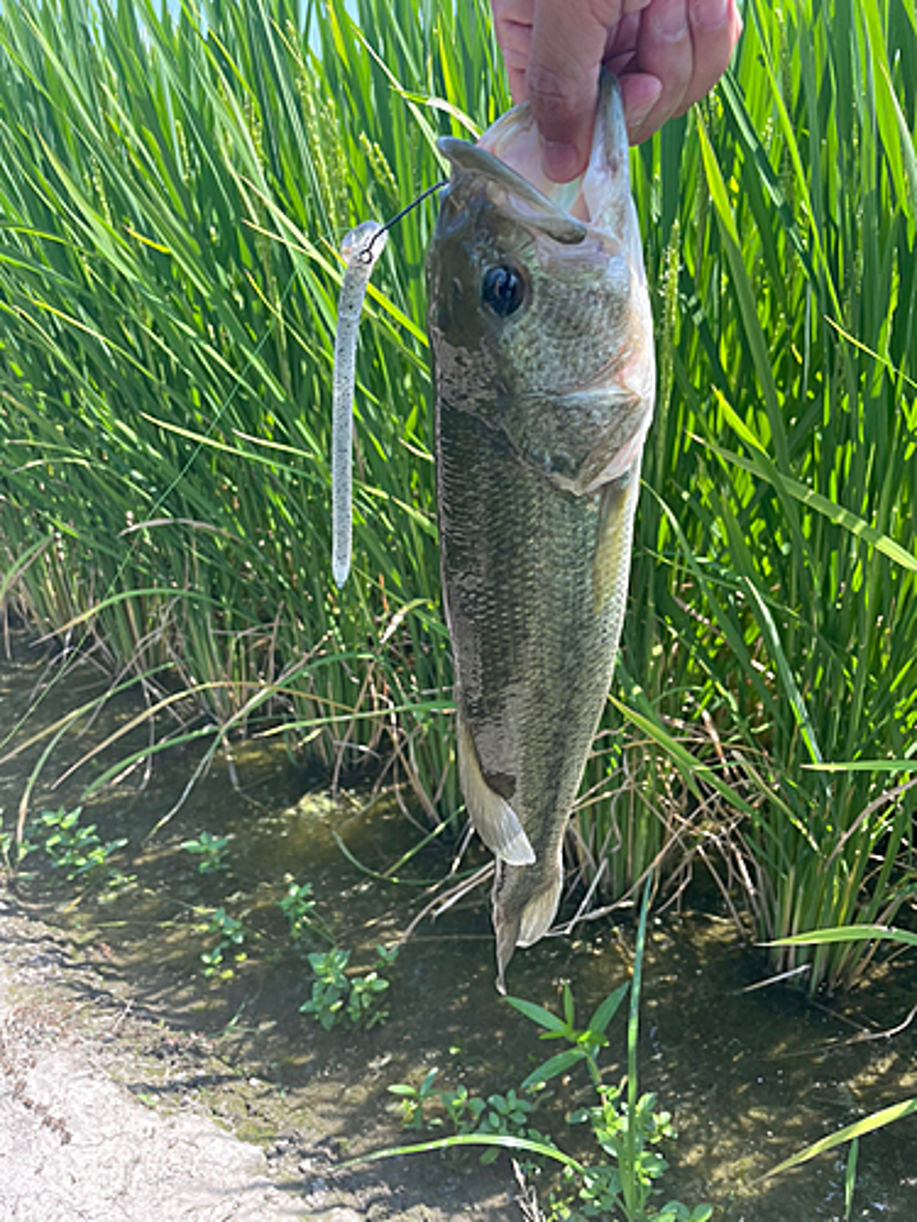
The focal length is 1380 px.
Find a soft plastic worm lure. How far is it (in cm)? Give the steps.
Pixel: (346, 377)
Endpoints: (336, 578), (370, 221)
Size in pixels = sqrt((370 - 336)^2 + (578 - 221)^2) = 359 px
Real size ≈ 11.3 cm
Depth = focal length * real size / size in pixels = 1380 * 11.3 / 359 = 43.4 cm
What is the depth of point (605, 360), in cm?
42.9
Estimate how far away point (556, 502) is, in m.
0.437
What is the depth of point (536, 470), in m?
0.433
